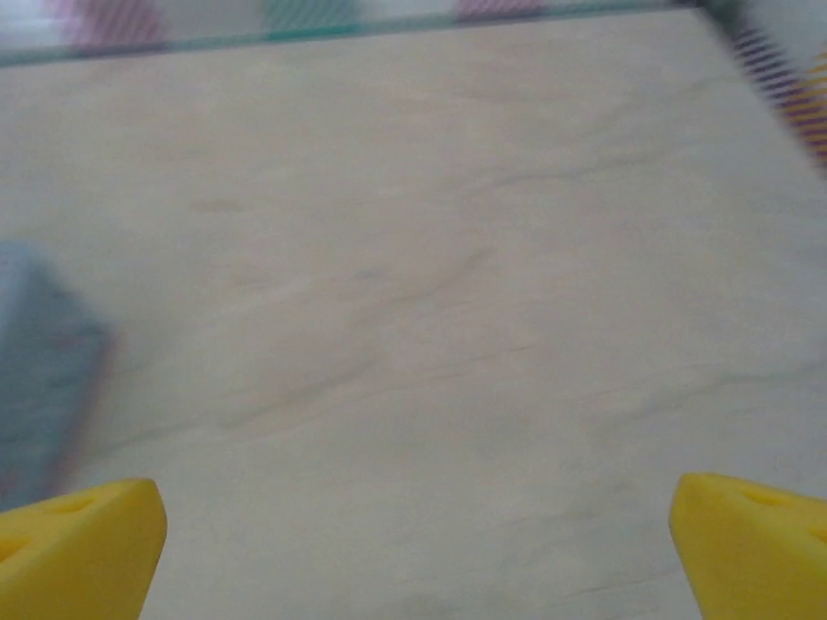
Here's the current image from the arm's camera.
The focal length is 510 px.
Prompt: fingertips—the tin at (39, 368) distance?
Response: approximately 23.9 centimetres

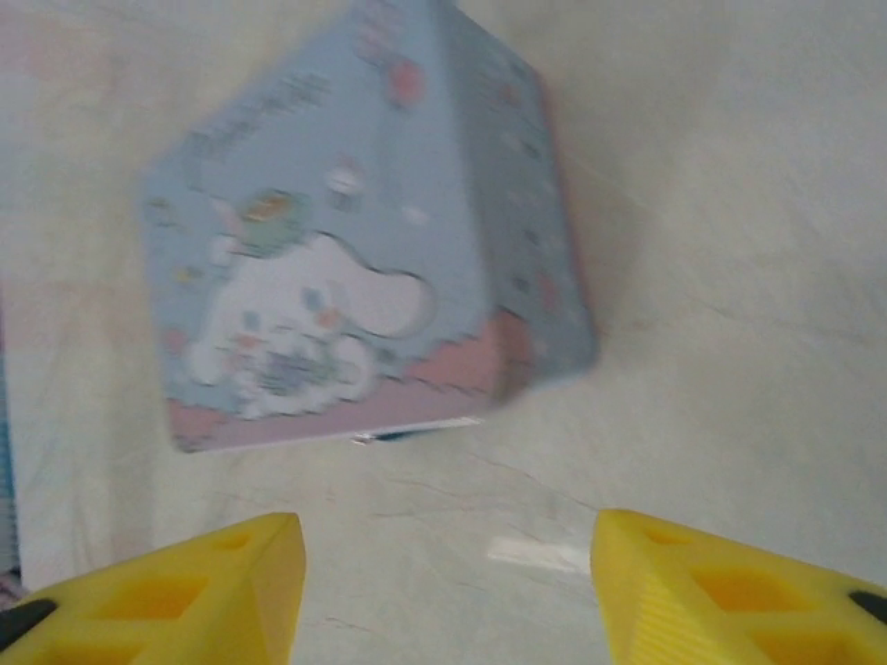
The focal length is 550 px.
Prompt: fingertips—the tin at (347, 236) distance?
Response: approximately 10.5 centimetres

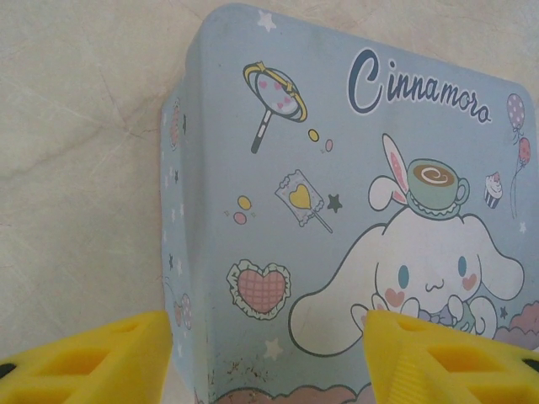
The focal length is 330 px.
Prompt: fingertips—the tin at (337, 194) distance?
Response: approximately 4.6 centimetres

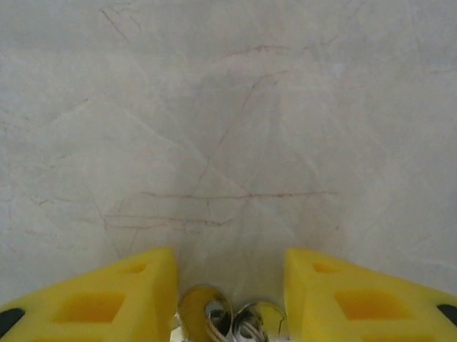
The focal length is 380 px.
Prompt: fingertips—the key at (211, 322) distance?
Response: approximately 1.4 centimetres

